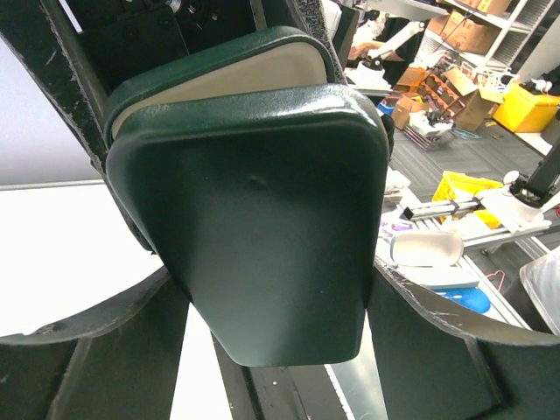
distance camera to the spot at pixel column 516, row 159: 3452 mm.
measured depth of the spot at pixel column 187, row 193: 90 mm.
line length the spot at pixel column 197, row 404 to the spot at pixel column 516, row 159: 3974 mm.
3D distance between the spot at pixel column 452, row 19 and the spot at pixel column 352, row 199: 4919 mm.
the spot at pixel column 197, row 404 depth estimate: 473 mm.
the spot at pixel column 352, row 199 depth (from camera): 93 mm.
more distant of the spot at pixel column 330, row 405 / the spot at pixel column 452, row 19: The spot at pixel column 452, row 19.
